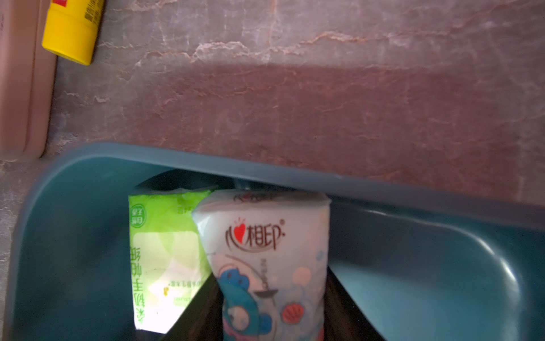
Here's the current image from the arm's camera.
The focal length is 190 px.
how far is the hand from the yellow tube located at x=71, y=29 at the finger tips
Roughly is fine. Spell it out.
Eight inches.

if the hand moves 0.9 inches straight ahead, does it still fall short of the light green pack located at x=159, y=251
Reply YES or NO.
NO.

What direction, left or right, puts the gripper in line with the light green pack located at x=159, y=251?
Left.

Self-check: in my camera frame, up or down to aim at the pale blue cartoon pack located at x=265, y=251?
Up.

